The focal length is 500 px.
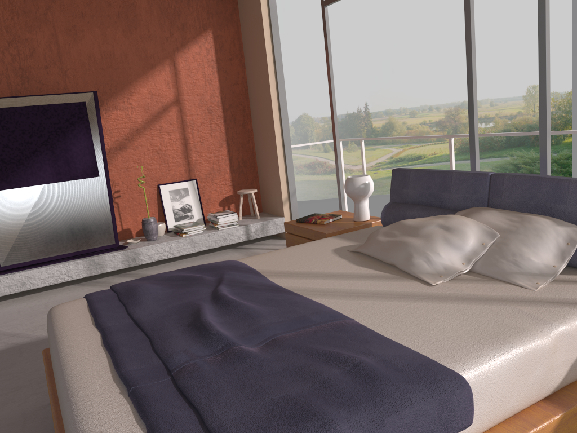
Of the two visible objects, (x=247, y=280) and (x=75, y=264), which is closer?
(x=247, y=280)

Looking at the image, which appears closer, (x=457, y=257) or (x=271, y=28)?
(x=457, y=257)

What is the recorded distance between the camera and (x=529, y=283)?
84.0 inches

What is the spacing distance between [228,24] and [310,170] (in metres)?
17.0

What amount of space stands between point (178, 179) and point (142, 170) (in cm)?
65

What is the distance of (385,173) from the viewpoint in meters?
22.2

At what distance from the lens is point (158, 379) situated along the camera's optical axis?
1.64 metres

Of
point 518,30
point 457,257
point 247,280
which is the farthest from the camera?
point 518,30

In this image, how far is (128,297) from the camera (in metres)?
2.47

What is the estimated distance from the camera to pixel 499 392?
5.27 ft

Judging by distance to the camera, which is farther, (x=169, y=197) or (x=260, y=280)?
(x=169, y=197)

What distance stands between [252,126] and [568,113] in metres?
18.8

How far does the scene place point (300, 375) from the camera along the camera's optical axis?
154cm

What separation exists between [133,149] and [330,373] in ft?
14.9

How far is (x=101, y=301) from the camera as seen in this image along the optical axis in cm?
252

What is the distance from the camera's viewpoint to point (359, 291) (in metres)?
2.30

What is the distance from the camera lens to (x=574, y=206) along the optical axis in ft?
7.89

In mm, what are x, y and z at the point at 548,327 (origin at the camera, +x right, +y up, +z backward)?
(914, -391, -1756)

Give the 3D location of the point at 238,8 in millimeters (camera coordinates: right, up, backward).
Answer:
(-588, 2453, -5888)

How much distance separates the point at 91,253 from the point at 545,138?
13.5ft

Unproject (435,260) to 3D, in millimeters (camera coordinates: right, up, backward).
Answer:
(706, -210, -2402)

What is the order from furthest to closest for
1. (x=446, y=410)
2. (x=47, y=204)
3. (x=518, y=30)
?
(x=518, y=30)
(x=47, y=204)
(x=446, y=410)

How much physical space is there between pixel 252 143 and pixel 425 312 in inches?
177
